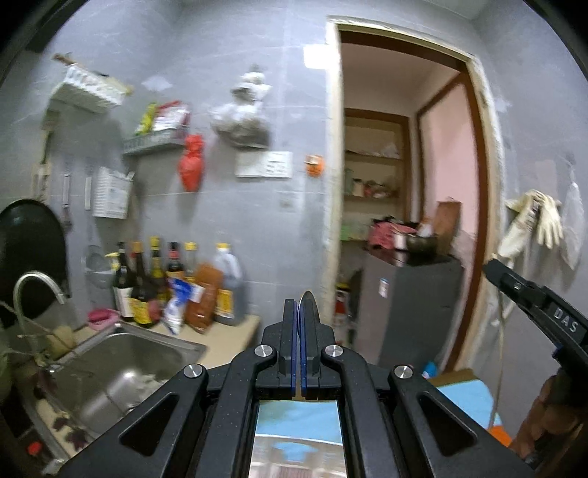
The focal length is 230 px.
<question>Straight-line distance, the point at (423, 242) to the point at (480, 176)?
[1] 0.550 m
[2] 0.798 m</question>
<answer>1</answer>
<question>So how far away from us is the point at (342, 266) in this picture?
[1] 3.508 m
[2] 1.985 m</question>
<answer>2</answer>
<question>How far away does the point at (159, 294) sit from the point where this was shot?
[1] 0.426 m
[2] 0.635 m</question>
<answer>2</answer>
<question>What's the camera depth reading for the point at (424, 135)?
[1] 0.847 m
[2] 1.528 m</question>
<answer>2</answer>
<question>Which is nearer to the camera, would you say: the point at (411, 352) or the point at (392, 243)?
[1] the point at (392, 243)
[2] the point at (411, 352)</question>
<answer>2</answer>
<question>camera to the point at (423, 242) distance pls
[1] 2.147 m
[2] 0.360 m
[3] 0.652 m
[4] 1.183 m</question>
<answer>4</answer>
<question>Tell me the distance from the viewpoint to the point at (480, 176).
[1] 1.017 m
[2] 0.720 m</question>
<answer>2</answer>
